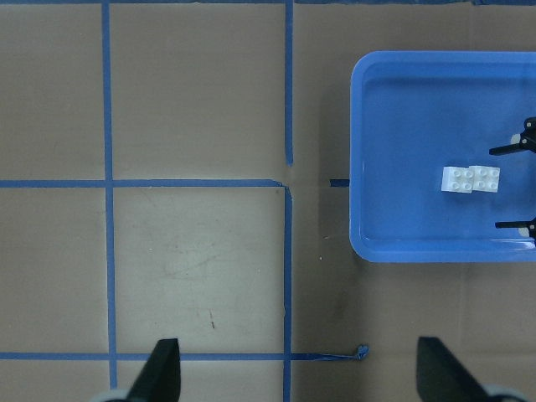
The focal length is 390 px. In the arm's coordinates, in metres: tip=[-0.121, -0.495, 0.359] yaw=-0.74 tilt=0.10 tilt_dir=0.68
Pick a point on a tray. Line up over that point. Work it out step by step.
Tray: at (402, 116)
Spot straight below the gripper: (278, 241)
Gap right in the image ≈ 0.168 m
Gap up in the image ≈ 0.162 m
Image right, in the arm's axes = (cos(yaw), sin(yaw)) = (cos(-0.74), sin(-0.74)) = (0.738, -0.674)
Image up, in the arm's axes = (-sin(yaw), cos(yaw)) = (0.674, 0.738)
Move = gap right · image right + gap up · image up = 0.168 · (0.738, -0.674) + 0.162 · (0.674, 0.738) = (0.233, 0.006) m
Target = tip + move = (-0.121, -0.495) + (0.233, 0.006) = (0.112, -0.489) m
Length of the move = √(0.233² + 0.006²) = 0.233 m
Lined up before moving (within 0.02 m)? 0.233 ≥ 0.02, so no
